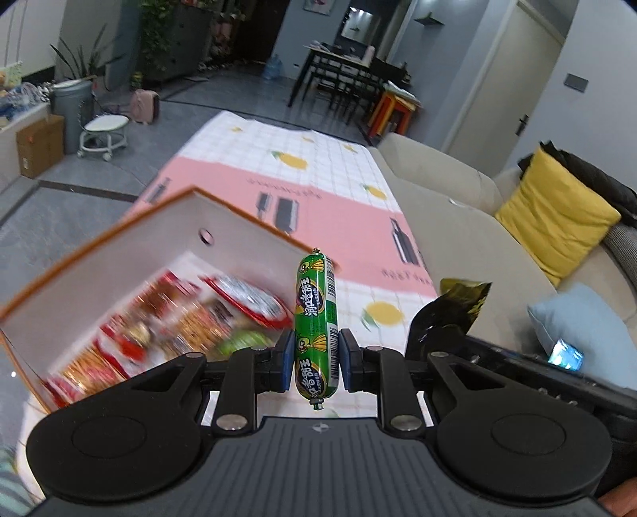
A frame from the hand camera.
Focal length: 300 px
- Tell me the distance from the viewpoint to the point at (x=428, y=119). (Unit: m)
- 2.374 m.
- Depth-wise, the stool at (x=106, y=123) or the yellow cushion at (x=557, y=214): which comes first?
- The yellow cushion.
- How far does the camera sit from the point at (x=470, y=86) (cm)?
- 200.0 cm.
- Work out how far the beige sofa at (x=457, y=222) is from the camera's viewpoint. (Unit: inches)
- 33.6 in.
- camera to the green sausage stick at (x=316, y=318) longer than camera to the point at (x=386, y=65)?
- No.
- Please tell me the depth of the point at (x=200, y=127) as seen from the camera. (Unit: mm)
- 1796 mm.
